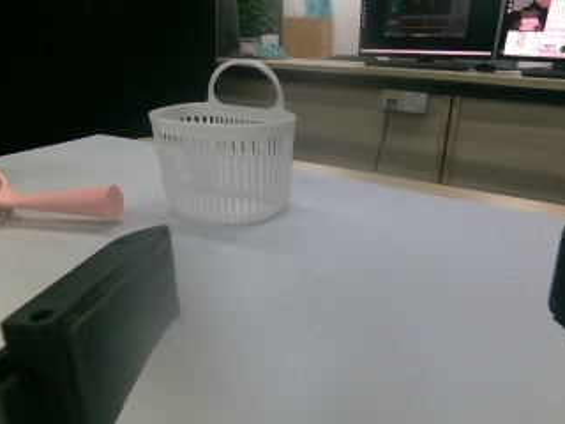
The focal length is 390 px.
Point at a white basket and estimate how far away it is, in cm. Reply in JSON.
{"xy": [223, 143], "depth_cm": 32.0}
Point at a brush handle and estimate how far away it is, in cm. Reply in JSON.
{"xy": [92, 200], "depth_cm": 33.0}
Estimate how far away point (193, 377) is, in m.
0.198
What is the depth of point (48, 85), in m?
0.957
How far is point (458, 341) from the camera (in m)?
0.226
